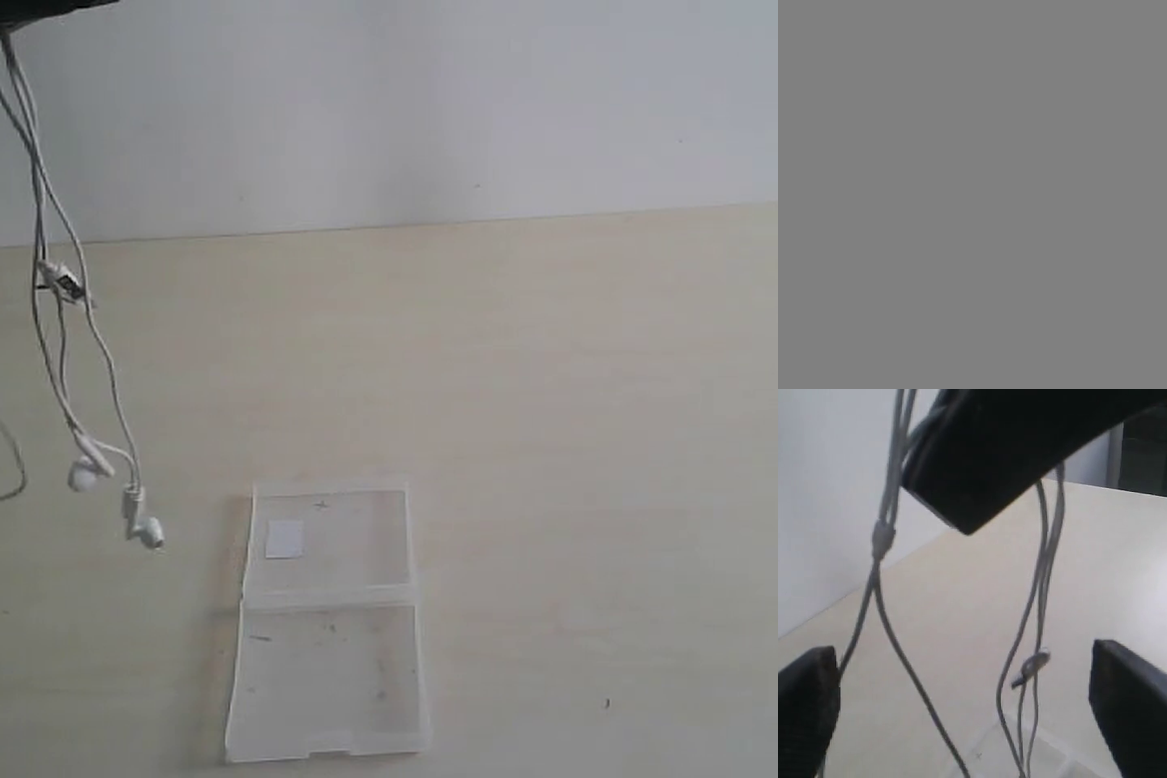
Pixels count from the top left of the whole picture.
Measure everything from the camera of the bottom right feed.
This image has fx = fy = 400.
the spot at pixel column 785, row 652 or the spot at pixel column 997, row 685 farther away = spot at pixel column 785, row 652
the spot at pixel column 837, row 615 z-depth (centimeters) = 67.4
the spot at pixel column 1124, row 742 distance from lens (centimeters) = 10.2
